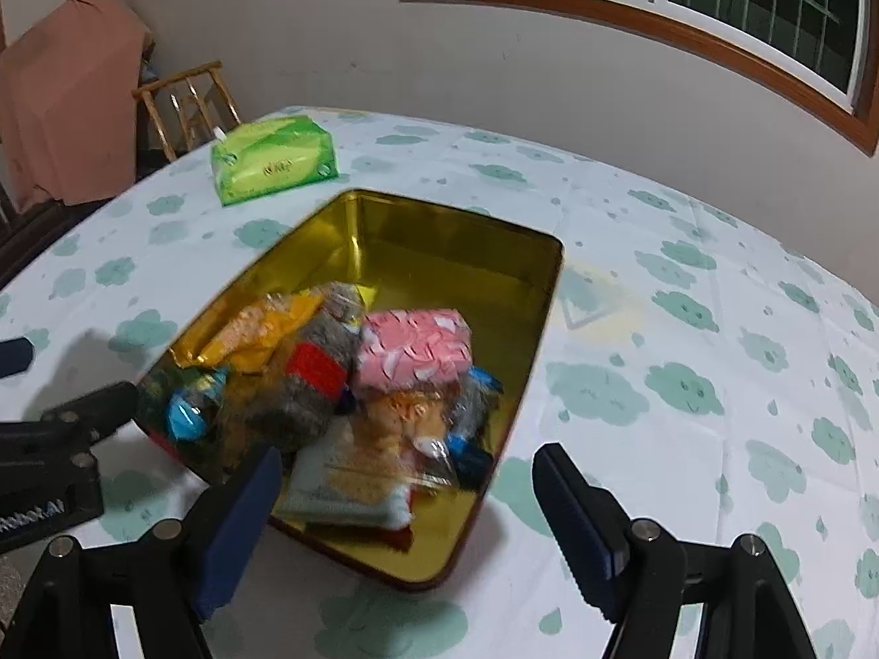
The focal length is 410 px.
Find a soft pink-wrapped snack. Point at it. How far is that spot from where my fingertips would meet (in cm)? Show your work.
Where the fingertips would meet: pixel (408, 447), depth ≈ 12.9 cm
Soft pink-wrapped snack: pixel (407, 348), depth ≈ 16.3 cm
Ahead = object depth - fingertip depth = 16.3 - 12.9 = 3.4 cm
Right of the fingertips ≈ 0.0 cm
Down from the fingertips ≈ -3.1 cm
Straight-line distance = √(ahead² + right² + down²) = √(3.4² + 0.0² + (-3.1)²) = 4.6 cm
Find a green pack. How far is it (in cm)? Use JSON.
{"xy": [275, 154], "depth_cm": 38.2}
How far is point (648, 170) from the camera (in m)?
0.947
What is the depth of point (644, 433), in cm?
21.0
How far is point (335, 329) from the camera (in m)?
0.196
